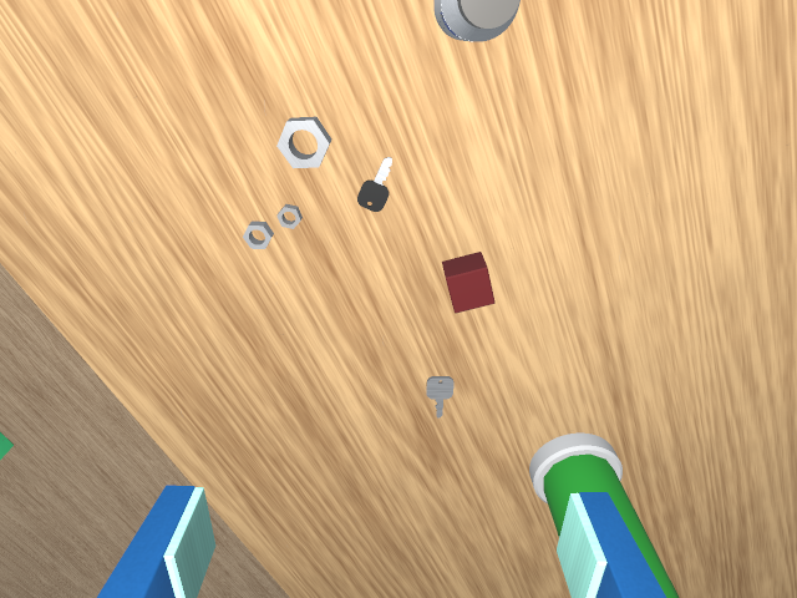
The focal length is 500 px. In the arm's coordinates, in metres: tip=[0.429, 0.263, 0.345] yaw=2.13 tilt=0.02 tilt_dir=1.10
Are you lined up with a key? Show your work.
Key: pixel (375, 188)
Where the gripper would land: (389, 188)
Offset right in the image: about -0.011 m
Offset up in the image: about 0.001 m
Image right, in the arm's axes = (cos(yaw), sin(yaw)) = (cos(2.13), sin(2.13)) = (-0.531, 0.848)
Image up, in the arm's axes = (-sin(yaw), cos(yaw)) = (-0.848, -0.531)
Move = offset right * image right + offset up * image up = -0.011 * (-0.531, 0.848) + 0.001 * (-0.848, -0.531) = (0.005, -0.010) m
New position = tip + move = (0.429, 0.263) + (0.005, -0.010) = (0.434, 0.253) m
Length of the move = sqrt(0.005^2 + (-0.010)^2) = 0.011 m
Lined up (within 0.02 m)? 0.011 < 0.02, so yes
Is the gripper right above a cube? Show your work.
Cube: pixel (468, 282)
Where the gripper would land: (389, 188)
Offset right in the image: about 0.061 m
Offset up in the image: about -0.062 m
Image right, in the arm's axes = (cos(yaw), sin(yaw)) = (cos(2.13), sin(2.13)) = (-0.531, 0.848)
Image up, in the arm's axes = (-sin(yaw), cos(yaw)) = (-0.848, -0.531)
Move = offset right * image right + offset up * image up = 0.061 * (-0.531, 0.848) + (-0.062) * (-0.848, -0.531) = (0.020, 0.085) m
New position = tip + move = (0.429, 0.263) + (0.020, 0.085) = (0.449, 0.348) m
Length of the move = sqrt(0.020^2 + 0.085^2) = 0.087 m
Lined up (within 0.02 m)? 0.087 >= 0.02, so no
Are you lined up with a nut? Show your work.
Nut: pixel (290, 148)
Where the gripper would land: (389, 188)
Offset right in the image: about -0.070 m
Offset up in the image: about 0.032 m
Image right, in the arm's axes = (cos(yaw), sin(yaw)) = (cos(2.13), sin(2.13)) = (-0.531, 0.848)
Image up, in the arm's axes = (-sin(yaw), cos(yaw)) = (-0.848, -0.531)
Move = offset right * image right + offset up * image up = -0.070 * (-0.531, 0.848) + 0.032 * (-0.848, -0.531) = (0.010, -0.076) m
New position = tip + move = (0.429, 0.263) + (0.010, -0.076) = (0.439, 0.187) m
Length of the move = sqrt(0.010^2 + (-0.076)^2) = 0.077 m
Lined up (within 0.02 m)? 0.077 >= 0.02, so no
